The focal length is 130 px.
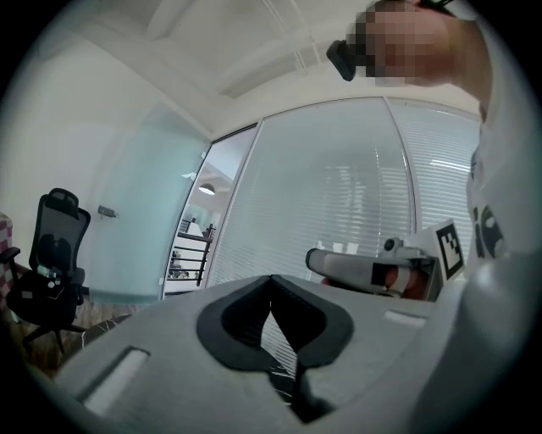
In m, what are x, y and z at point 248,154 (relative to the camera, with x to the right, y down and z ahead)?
(-0.187, -0.520, 1.048)

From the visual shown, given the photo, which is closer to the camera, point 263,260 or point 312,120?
point 263,260

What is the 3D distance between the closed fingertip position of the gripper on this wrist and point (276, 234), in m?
0.593

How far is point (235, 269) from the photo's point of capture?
0.749 meters

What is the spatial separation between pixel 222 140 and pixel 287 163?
1.271m

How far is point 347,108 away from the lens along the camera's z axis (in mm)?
709

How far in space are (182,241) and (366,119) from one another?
2561 mm

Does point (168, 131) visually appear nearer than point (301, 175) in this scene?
No

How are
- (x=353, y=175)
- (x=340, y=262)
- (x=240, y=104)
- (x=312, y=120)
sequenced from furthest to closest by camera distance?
(x=240, y=104), (x=312, y=120), (x=353, y=175), (x=340, y=262)

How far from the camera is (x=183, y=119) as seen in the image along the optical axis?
1.233 m

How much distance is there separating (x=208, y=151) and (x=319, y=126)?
5.118 ft

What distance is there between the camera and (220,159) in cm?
200.8

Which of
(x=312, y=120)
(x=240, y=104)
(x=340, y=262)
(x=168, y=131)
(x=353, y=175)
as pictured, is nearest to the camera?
(x=340, y=262)

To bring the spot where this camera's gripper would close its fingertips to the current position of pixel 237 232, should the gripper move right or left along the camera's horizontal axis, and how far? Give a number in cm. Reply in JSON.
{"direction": "left", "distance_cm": 22.5}

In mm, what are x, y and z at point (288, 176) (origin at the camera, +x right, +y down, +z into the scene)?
(115, -237, 782)

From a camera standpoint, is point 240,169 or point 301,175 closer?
point 301,175

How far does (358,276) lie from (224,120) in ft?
7.756

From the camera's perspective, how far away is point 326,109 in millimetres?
799

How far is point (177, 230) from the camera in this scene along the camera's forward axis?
1.447m

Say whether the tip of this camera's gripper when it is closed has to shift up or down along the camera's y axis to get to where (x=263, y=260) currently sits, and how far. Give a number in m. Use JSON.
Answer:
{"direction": "down", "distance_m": 0.202}

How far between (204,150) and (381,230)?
208.2 cm

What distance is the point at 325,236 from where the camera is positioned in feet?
1.884

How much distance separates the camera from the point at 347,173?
23.78 inches

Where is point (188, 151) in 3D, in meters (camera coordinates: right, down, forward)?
(-1.066, -0.825, 1.412)

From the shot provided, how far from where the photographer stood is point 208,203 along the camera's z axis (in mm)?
2653

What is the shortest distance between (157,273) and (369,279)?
6.584 ft

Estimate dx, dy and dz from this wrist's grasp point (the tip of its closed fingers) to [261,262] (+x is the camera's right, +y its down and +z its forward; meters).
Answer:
(-0.057, 0.214, 0.576)
